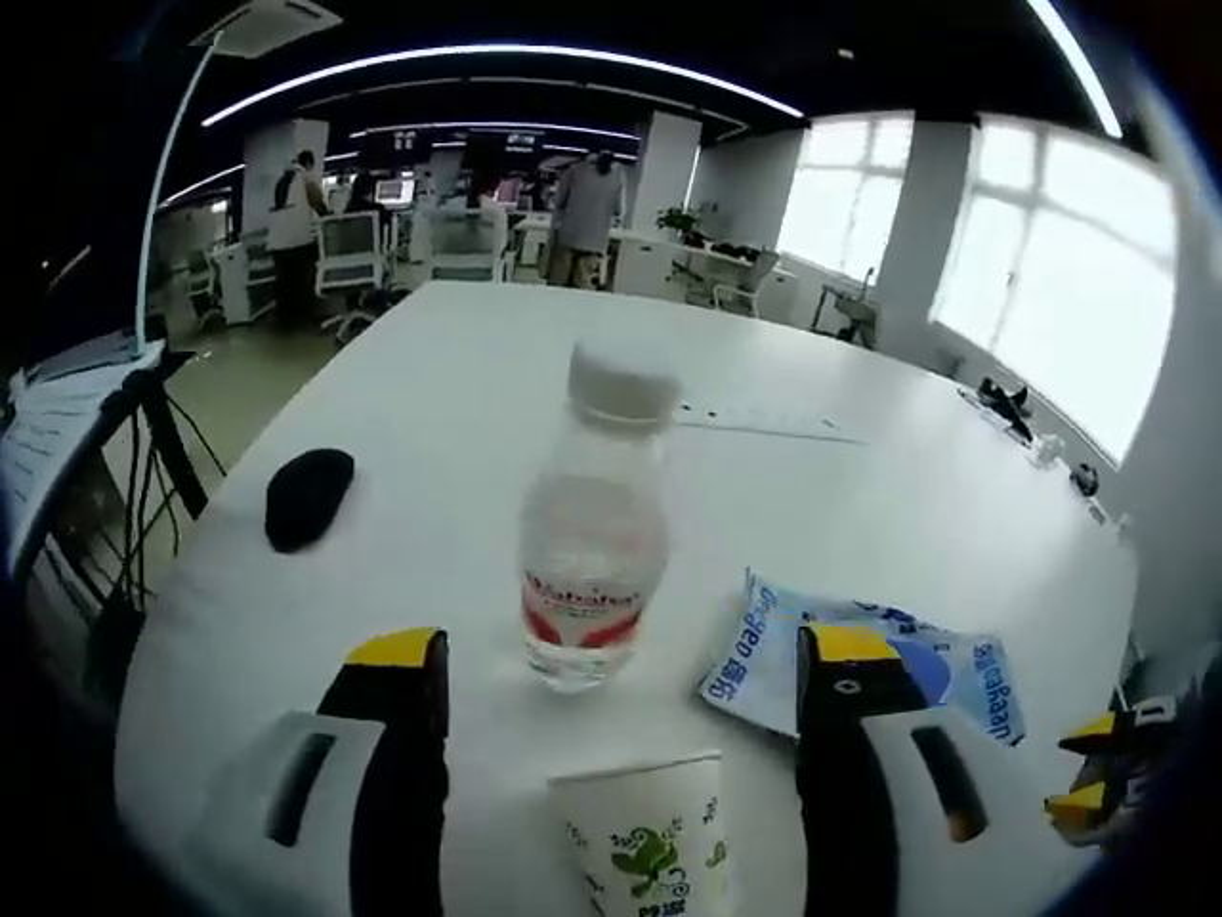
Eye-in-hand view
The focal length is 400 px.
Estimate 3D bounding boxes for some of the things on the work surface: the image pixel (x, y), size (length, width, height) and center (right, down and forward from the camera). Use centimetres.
clear plastic bottle: [594, 535], [4.6, 2.5, 17.5], [-1.0, 5.2, 14.3] cm

